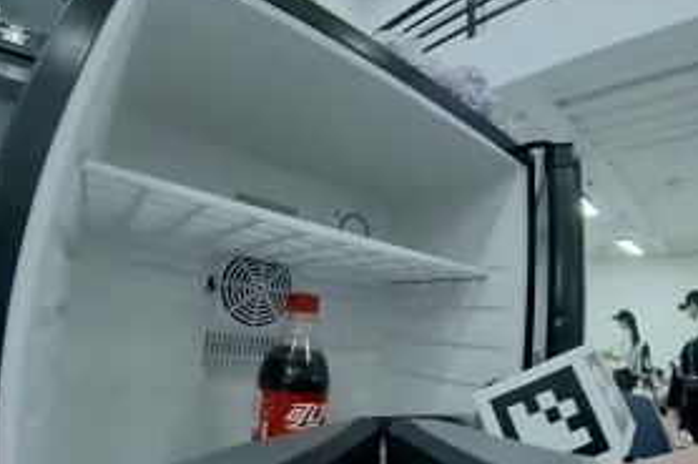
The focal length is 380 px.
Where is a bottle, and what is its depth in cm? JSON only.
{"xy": [297, 372], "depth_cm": 29.7}
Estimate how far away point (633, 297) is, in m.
5.042
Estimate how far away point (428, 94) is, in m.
0.300
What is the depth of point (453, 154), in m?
0.368
